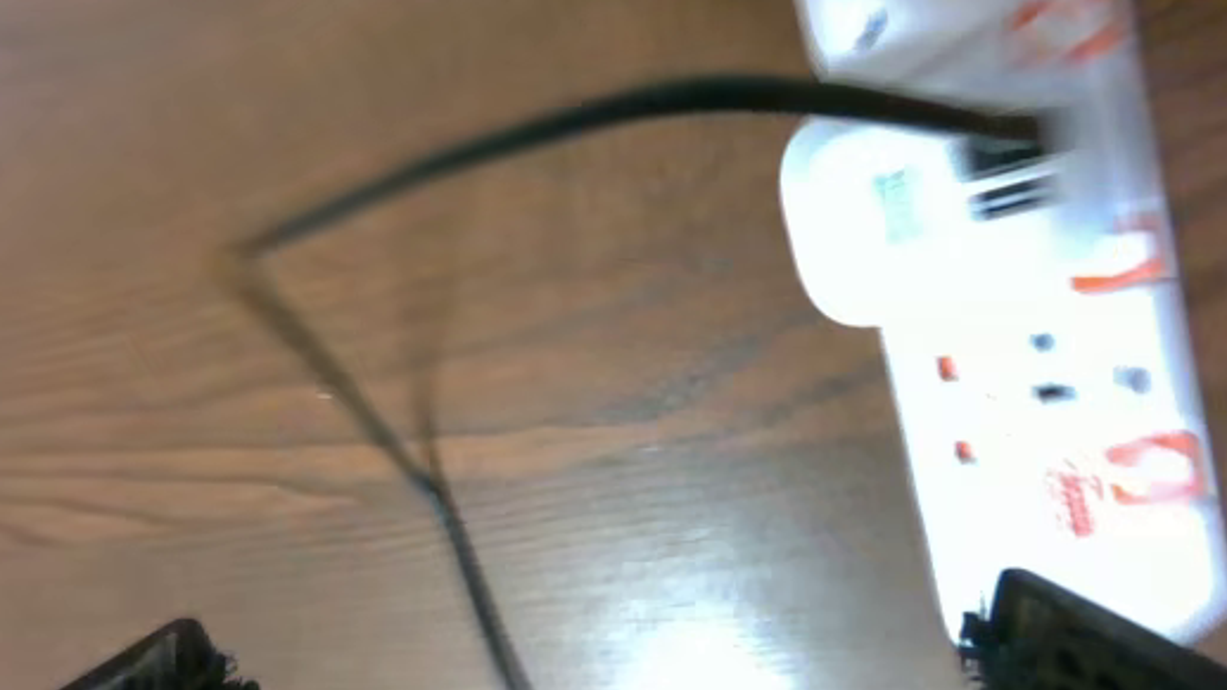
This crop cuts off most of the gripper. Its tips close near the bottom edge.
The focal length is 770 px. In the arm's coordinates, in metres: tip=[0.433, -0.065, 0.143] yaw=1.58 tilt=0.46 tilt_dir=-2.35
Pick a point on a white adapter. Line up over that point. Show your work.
White adapter: at (978, 247)
Going straight down, the gripper lands at: (743, 434)
Error right in the picture ~ 0.057 m
Error up in the picture ~ 0.055 m
Picture right, in the arm's axes = (cos(yaw), sin(yaw)) = (cos(1.58), sin(1.58)) = (-0.009, 1.000)
Picture up, in the arm's axes = (-sin(yaw), cos(yaw)) = (-1.000, -0.009)
Move = error right * picture right + error up * picture up = 0.057 * (-0.009, 1.000) + 0.055 * (-1.000, -0.009) = (-0.056, 0.057) m
Target = tip + move = (0.433, -0.065) + (-0.056, 0.057) = (0.377, -0.008) m
Distance to move = sqrt((-0.056)**2 + 0.057**2) = 0.080 m
Lined up before moving (within 0.02 m)? 0.080 >= 0.02, so no
